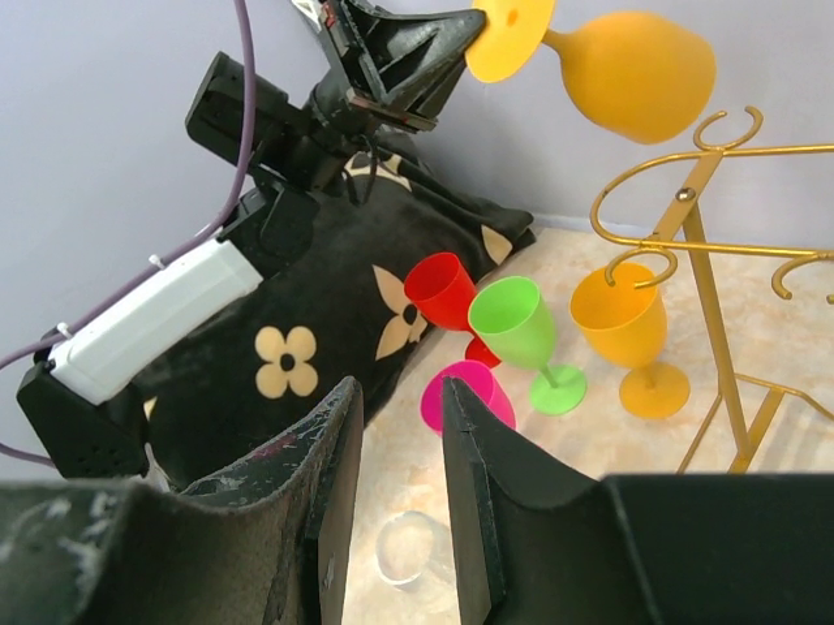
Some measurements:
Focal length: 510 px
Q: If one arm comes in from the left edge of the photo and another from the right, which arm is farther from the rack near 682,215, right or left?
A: left
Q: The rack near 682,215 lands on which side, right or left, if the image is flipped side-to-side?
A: left
